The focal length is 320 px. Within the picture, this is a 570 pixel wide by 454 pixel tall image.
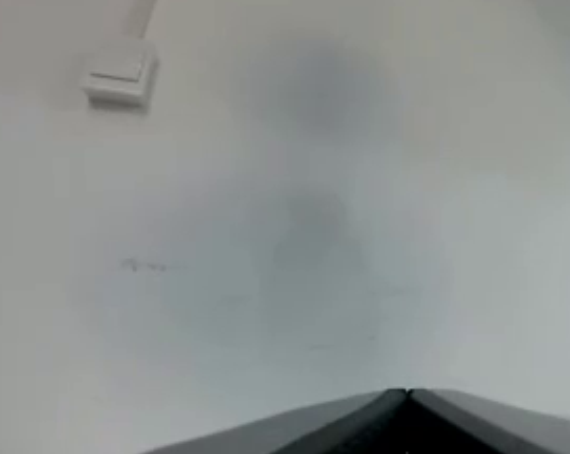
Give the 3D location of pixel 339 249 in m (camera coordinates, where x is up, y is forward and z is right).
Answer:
(-0.038, 0.547, 0.092)

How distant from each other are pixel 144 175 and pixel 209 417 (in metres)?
0.36

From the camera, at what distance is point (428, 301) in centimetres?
59.3

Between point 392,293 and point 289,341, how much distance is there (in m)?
0.21

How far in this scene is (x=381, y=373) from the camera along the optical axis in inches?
21.68

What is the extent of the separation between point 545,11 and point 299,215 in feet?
4.53

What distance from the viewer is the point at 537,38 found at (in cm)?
82.0

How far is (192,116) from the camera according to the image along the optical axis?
0.49 m

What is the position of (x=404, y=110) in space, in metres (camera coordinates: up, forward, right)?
(0.249, 0.607, 0.235)

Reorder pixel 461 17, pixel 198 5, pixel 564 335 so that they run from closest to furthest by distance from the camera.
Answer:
pixel 198 5 < pixel 461 17 < pixel 564 335

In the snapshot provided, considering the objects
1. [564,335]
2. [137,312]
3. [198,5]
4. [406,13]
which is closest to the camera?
[137,312]

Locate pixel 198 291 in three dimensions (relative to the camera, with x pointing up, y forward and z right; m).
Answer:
(-0.092, 0.482, -0.128)

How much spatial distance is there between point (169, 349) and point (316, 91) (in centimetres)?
47.8

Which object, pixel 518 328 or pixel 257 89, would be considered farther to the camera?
pixel 518 328

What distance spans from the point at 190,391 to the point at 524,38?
1340mm

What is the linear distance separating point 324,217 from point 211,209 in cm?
18.3

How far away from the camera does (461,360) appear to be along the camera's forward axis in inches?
24.01

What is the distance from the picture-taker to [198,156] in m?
0.49

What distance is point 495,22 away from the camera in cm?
73.6

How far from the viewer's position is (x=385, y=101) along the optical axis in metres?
0.59

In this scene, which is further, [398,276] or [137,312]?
[398,276]

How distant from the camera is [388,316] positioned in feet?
1.85

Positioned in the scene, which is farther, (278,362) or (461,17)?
(461,17)
